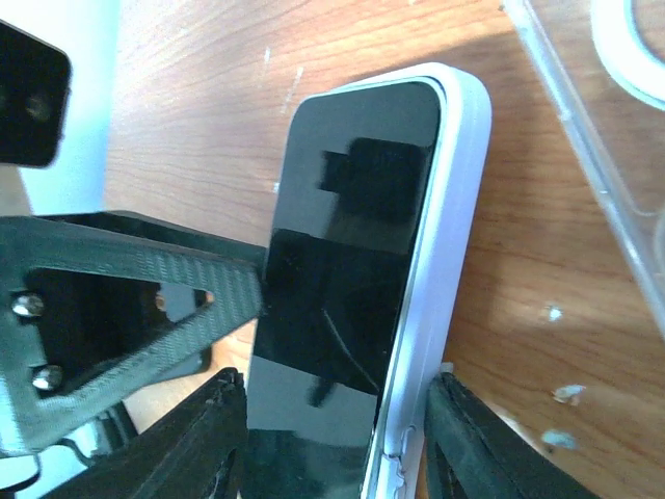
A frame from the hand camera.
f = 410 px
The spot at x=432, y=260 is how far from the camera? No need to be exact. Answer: About 0.09m
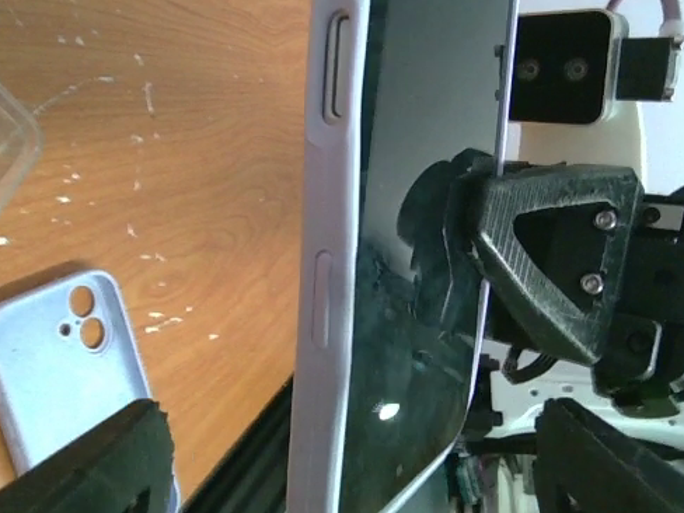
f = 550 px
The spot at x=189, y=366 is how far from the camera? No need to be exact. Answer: About 0.36m
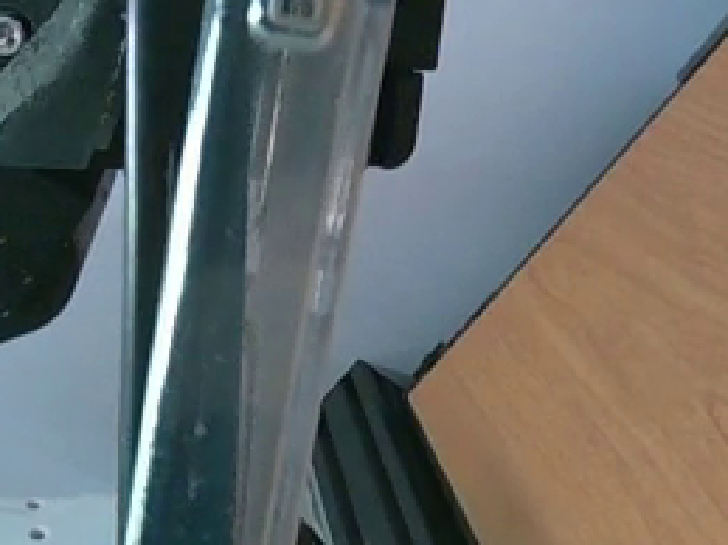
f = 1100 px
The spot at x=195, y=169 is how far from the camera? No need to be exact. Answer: About 0.07m
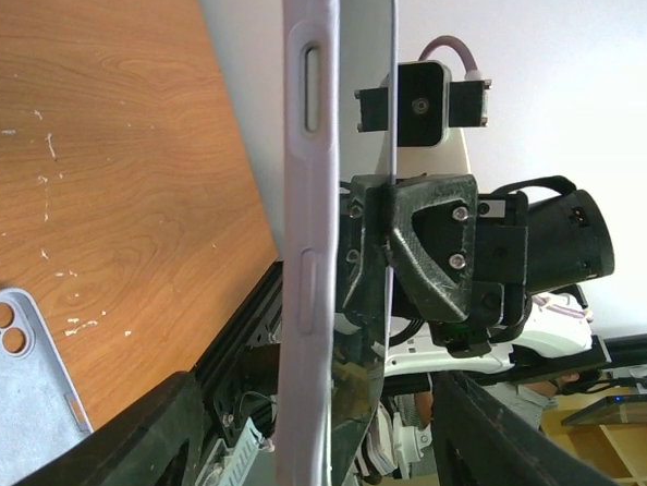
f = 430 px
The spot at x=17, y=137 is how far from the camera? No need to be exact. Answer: About 0.30m
